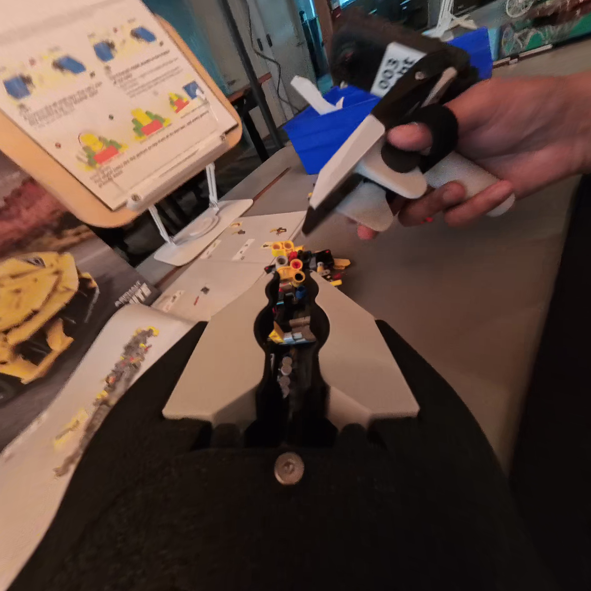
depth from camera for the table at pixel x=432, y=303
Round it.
Around 0.22 m.
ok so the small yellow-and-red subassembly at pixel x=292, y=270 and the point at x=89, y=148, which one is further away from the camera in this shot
The point at x=89, y=148.
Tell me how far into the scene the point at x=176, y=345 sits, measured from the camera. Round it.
Around 0.08 m.
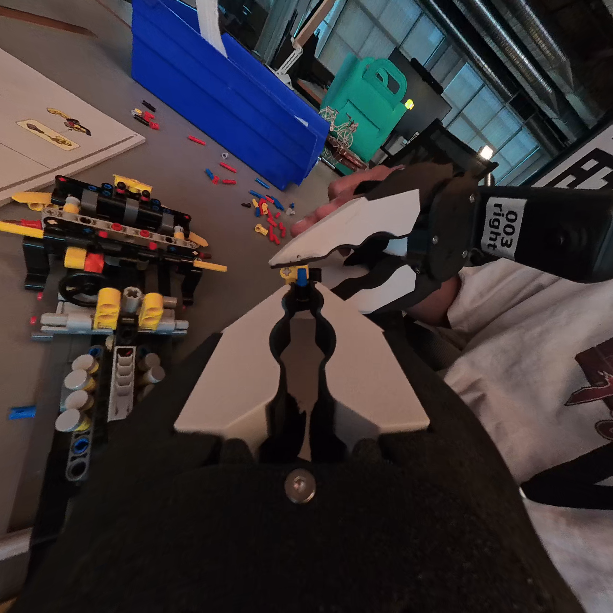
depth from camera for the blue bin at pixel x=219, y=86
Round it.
Around 0.36 m.
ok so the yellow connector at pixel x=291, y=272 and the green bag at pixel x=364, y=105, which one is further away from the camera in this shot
The green bag.
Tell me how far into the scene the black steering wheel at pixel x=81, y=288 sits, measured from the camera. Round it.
Around 0.13 m.
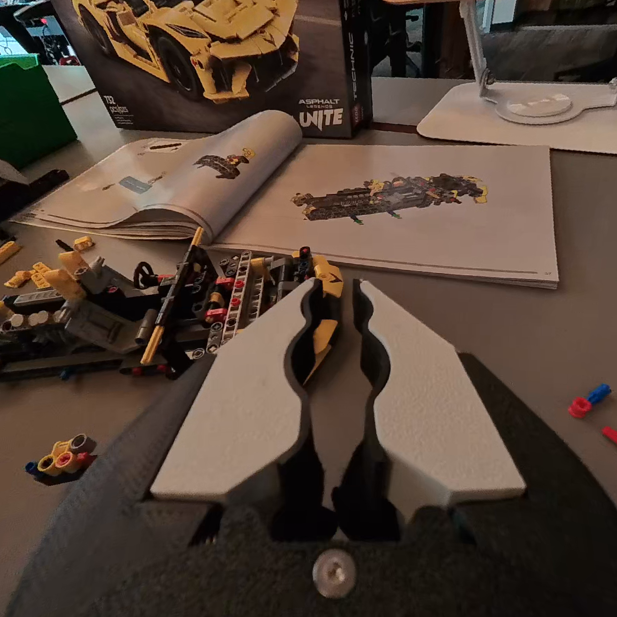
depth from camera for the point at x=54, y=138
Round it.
Around 0.56 m.
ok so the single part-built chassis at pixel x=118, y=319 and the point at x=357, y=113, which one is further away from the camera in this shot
The point at x=357, y=113.
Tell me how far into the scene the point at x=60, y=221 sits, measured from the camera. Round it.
Around 0.41 m.
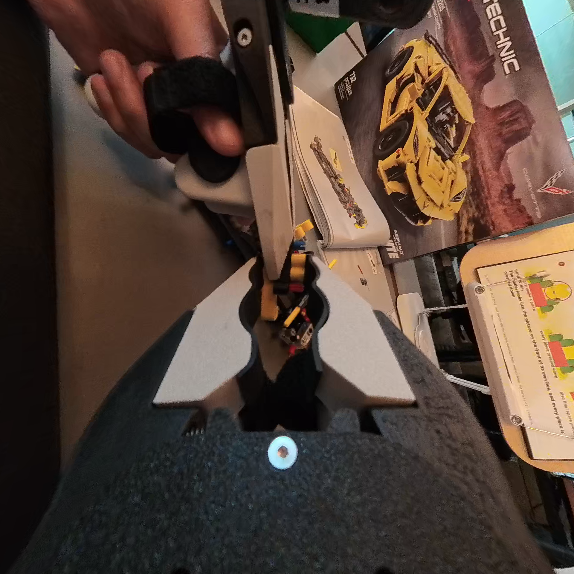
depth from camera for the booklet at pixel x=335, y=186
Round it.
Around 0.38 m.
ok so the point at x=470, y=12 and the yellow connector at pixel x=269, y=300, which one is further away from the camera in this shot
The point at x=470, y=12.
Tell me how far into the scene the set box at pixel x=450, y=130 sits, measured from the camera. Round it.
Around 0.38 m.
